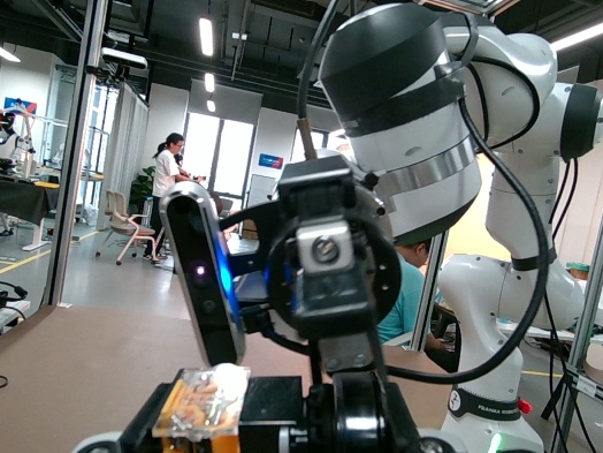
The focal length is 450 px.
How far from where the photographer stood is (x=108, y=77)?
1.244m

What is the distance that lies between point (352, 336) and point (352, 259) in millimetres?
24

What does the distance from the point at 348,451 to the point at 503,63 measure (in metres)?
0.438

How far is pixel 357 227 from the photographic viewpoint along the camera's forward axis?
0.519ft

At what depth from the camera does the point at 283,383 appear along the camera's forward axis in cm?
13.5

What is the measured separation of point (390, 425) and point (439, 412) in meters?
1.035

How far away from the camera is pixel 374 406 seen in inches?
4.86

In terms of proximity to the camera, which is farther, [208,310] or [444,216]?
[444,216]

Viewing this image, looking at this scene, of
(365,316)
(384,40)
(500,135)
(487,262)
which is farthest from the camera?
(487,262)

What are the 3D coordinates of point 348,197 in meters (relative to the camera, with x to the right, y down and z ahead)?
(0.016, -0.010, 0.156)

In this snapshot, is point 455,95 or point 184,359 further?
point 184,359

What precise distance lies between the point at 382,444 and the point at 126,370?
39.13 inches

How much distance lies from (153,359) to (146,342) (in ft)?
0.376

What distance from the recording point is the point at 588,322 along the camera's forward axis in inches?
64.70

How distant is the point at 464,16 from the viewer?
43.6 centimetres

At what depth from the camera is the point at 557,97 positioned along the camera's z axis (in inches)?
20.55

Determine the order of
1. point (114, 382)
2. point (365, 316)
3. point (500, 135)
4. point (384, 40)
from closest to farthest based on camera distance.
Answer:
point (365, 316) → point (384, 40) → point (500, 135) → point (114, 382)

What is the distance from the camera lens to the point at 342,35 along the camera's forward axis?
29.0 cm

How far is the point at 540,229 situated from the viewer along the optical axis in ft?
1.266

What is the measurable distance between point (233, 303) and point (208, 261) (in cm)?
2.2

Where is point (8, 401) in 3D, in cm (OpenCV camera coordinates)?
(-51.6, 30.8, 78.1)

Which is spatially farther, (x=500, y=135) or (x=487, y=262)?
(x=487, y=262)

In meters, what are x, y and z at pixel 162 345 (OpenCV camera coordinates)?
(-0.365, 0.312, 1.170)
